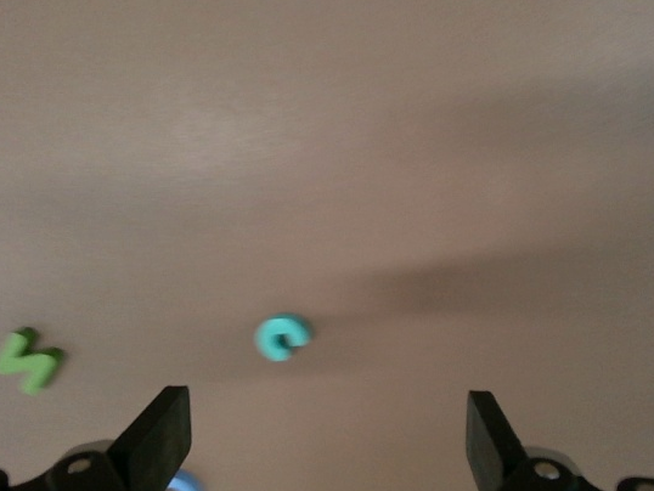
What advance is still needed to bring the fingertips level with the green zigzag letter (m)?
0.112

Does the green zigzag letter lie on the left-hand or right-hand side of the gripper?
left

